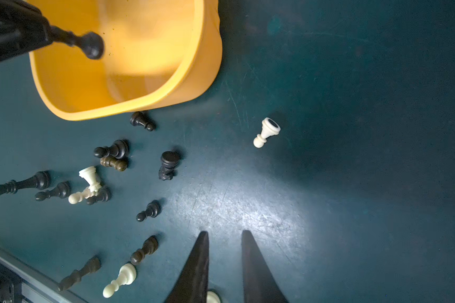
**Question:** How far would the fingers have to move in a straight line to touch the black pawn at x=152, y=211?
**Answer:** Estimated at 4.9 in.

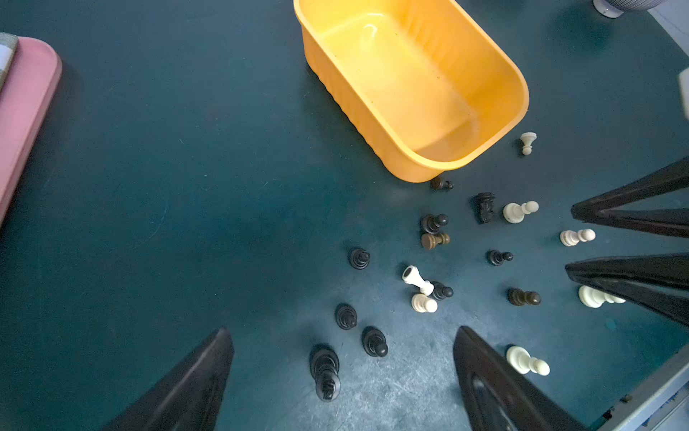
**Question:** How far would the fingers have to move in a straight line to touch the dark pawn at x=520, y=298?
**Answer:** Estimated at 8.9 in.

